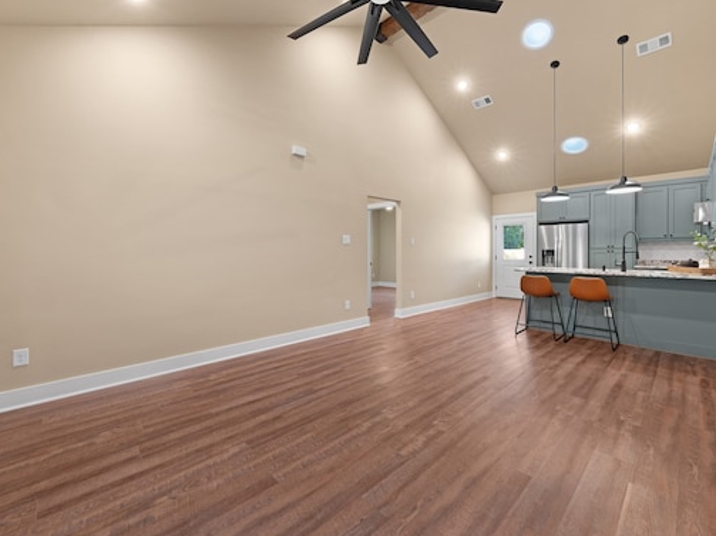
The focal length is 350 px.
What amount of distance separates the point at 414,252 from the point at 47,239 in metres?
5.11

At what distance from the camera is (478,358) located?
3.82 meters

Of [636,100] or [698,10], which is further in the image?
[636,100]

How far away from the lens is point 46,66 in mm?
2955

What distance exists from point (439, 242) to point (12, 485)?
21.3ft

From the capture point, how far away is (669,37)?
14.8 feet

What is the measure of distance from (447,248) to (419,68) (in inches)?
137

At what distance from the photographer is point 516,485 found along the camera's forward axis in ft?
5.85

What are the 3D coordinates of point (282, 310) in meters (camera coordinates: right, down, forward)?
(-0.95, 0.54, 4.53)

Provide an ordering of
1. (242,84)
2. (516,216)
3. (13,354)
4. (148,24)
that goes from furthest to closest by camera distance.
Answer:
1. (516,216)
2. (242,84)
3. (148,24)
4. (13,354)

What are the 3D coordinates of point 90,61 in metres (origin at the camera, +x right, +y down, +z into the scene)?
(-2.35, -1.82, 3.15)

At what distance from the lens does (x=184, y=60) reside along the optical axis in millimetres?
3695

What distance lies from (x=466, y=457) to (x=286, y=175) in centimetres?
370

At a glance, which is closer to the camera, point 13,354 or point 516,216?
point 13,354

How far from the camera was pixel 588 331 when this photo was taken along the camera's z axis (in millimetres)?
4540

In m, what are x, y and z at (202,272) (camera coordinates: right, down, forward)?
(-1.66, 0.04, 3.85)

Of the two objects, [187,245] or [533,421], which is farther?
[187,245]

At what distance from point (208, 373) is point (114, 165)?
214cm

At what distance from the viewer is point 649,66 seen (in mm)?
4907

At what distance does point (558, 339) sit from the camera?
14.9 ft

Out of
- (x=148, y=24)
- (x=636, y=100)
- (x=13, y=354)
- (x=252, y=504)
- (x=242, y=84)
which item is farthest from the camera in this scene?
(x=636, y=100)

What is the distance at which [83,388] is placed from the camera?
3.16 metres

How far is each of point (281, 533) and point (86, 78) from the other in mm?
3820
